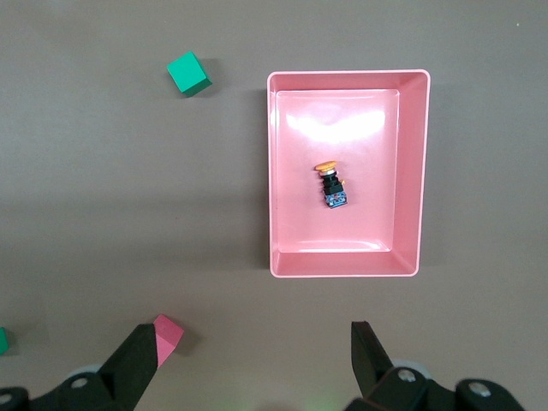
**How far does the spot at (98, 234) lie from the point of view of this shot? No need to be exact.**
0.64 metres

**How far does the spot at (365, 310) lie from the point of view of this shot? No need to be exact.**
0.65 metres

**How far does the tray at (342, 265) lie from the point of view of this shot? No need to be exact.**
0.58 metres

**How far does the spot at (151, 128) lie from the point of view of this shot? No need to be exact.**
0.60 metres

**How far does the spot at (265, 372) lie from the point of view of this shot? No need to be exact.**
0.69 metres

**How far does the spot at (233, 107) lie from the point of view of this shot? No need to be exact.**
0.59 metres

